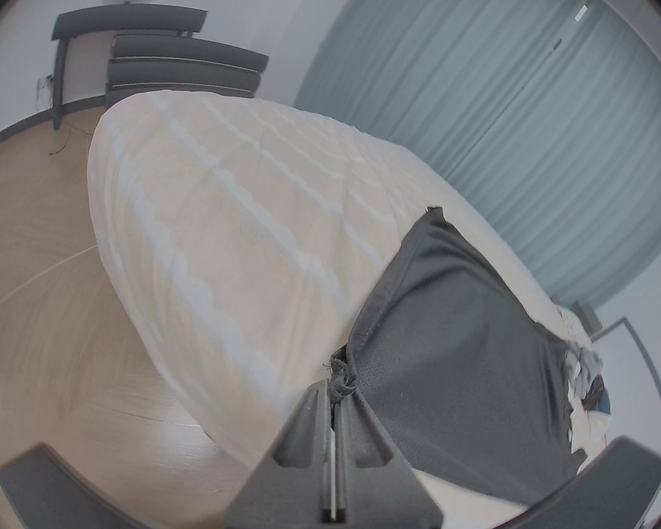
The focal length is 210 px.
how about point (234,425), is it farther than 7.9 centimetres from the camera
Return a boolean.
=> true
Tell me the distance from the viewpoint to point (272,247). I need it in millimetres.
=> ~153 millimetres
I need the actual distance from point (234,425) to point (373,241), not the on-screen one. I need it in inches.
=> ~8.4 inches
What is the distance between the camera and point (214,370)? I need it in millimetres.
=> ~107 millimetres
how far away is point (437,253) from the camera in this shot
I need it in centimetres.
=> ~26.0 centimetres
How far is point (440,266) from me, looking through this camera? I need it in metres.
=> ~0.239 metres
